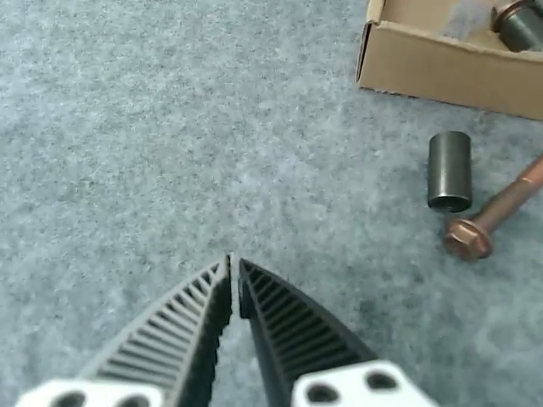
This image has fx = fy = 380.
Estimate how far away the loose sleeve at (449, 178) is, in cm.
17.4
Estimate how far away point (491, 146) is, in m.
0.195
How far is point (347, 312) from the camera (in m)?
0.166
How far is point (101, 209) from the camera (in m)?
0.195
